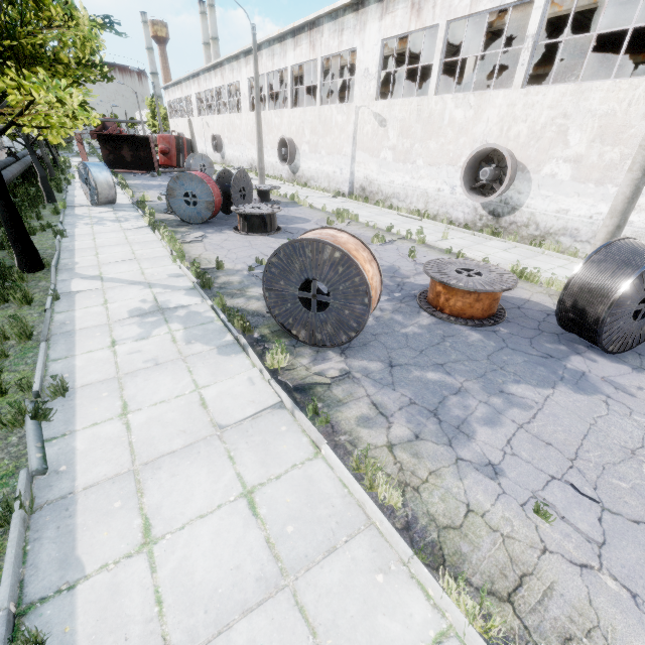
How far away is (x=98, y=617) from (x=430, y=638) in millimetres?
2738

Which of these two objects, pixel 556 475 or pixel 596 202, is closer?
pixel 556 475

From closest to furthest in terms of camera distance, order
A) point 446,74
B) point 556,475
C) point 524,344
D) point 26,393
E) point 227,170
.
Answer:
point 556,475 < point 26,393 < point 524,344 < point 227,170 < point 446,74

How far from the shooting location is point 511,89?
41.0 feet

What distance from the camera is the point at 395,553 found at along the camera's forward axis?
315 cm

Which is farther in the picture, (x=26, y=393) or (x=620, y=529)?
(x=26, y=393)

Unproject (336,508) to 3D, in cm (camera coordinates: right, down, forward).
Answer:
(15, 203, 352)

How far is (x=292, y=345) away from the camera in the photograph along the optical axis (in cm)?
625

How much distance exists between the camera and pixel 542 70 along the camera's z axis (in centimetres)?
2361

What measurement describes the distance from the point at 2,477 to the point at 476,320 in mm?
8170

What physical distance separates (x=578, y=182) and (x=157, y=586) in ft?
50.2

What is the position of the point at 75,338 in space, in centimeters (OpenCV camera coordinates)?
(-474, 30, 618)

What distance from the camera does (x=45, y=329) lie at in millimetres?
6172

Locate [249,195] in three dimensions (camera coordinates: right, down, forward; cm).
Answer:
(-366, -639, 1616)

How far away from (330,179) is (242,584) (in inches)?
936

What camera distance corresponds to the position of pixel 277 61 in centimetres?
2489

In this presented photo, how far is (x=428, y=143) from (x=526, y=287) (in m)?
10.2

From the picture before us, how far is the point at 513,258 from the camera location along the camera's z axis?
456 inches

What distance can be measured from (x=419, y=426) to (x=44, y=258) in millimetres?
10752

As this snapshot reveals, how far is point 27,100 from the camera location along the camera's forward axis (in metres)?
7.96

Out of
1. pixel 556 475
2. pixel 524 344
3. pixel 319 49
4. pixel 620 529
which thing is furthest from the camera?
pixel 319 49

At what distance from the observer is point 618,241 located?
5.98 m

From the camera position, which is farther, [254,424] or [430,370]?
[430,370]
